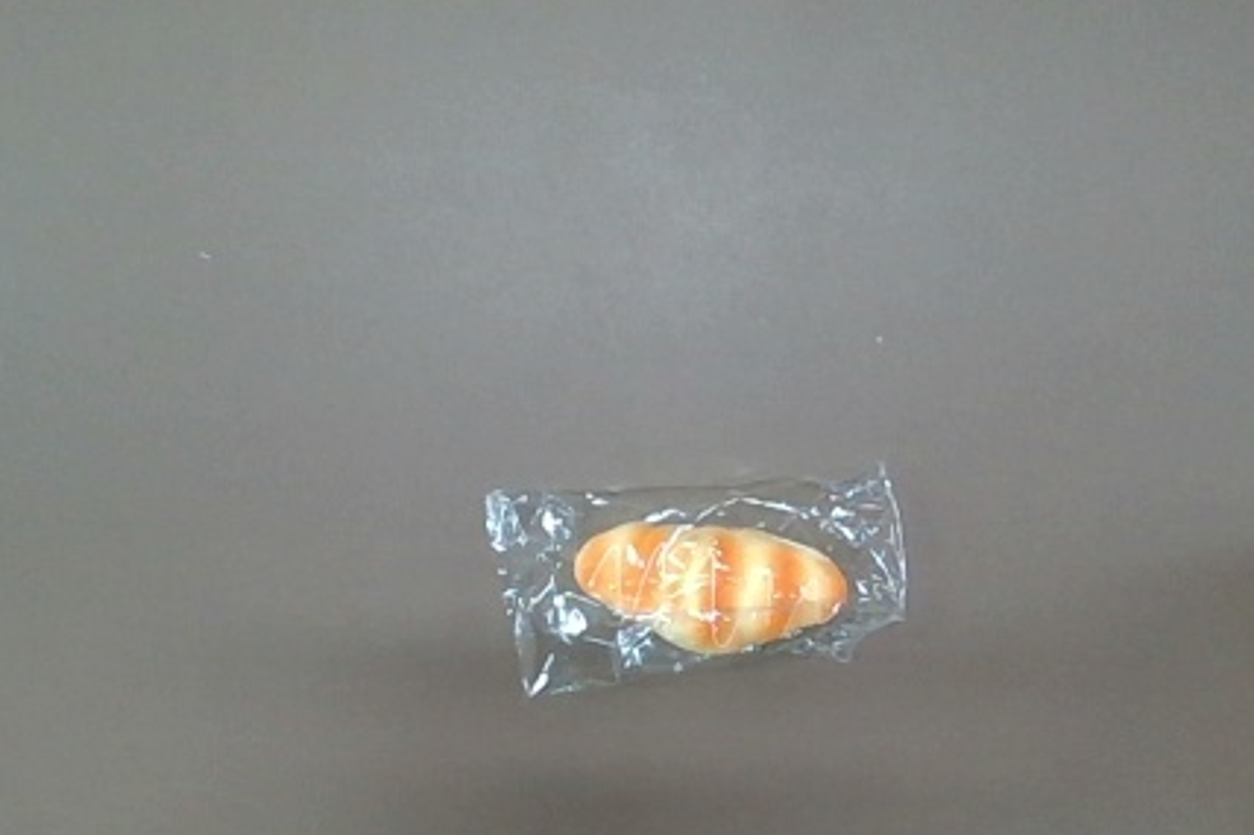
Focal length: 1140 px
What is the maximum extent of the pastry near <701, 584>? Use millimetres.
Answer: 139 millimetres
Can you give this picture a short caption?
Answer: Wrapped croissant on a grey surface
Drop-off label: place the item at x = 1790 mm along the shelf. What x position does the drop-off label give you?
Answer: 1790 mm
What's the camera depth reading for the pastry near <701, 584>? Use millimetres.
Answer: 585 millimetres
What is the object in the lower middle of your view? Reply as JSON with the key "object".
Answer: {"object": "croissant-shaped pastry in a clear plastic wrapper"}
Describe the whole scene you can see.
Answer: A plain grey-brown surface fills the view, with a couple of tiny pale specks on it. Below the centre lies an orange and cream striped, croissant-shaped item sealed in shiny, crinkled clear plastic. A soft shadow falls across the lower part of the surface.
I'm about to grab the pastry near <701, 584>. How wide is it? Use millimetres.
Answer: 67 millimetres
